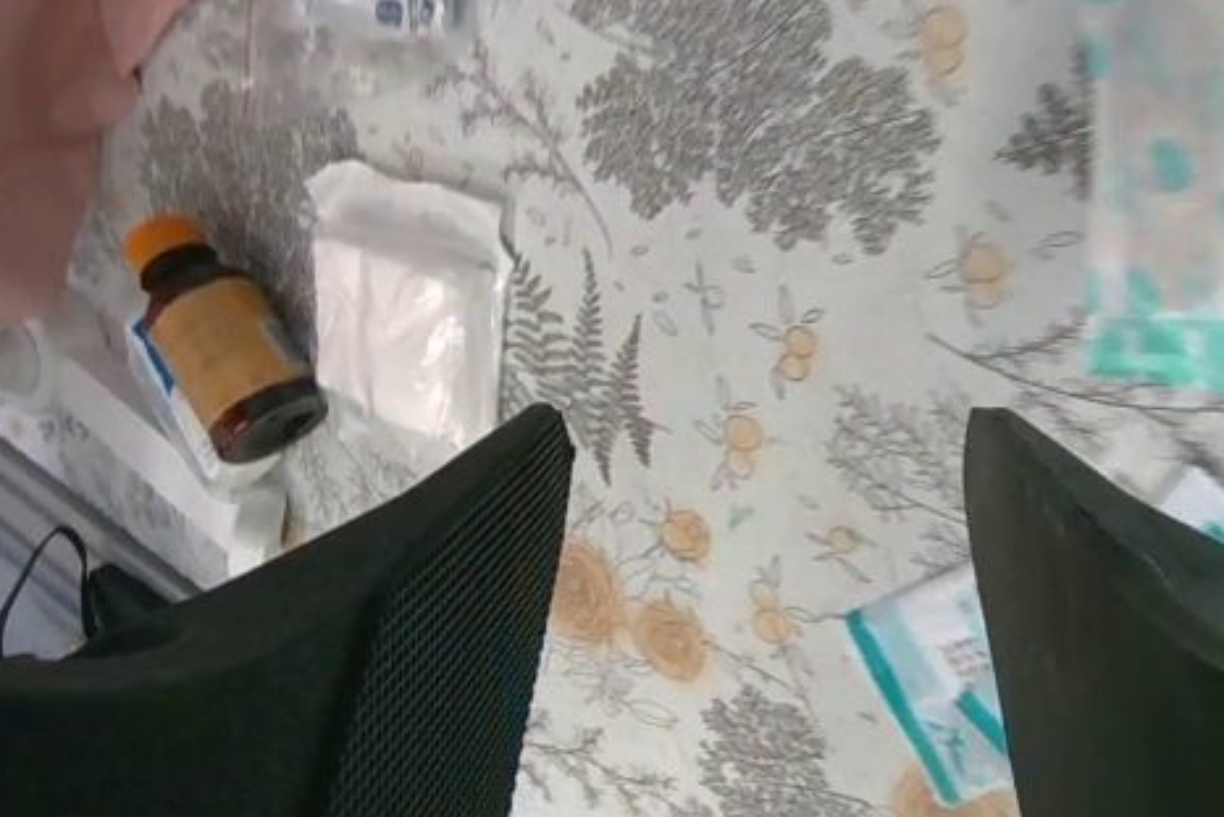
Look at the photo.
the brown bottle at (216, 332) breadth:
0.042 metres
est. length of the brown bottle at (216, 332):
0.103 metres
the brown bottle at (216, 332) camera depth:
0.421 metres
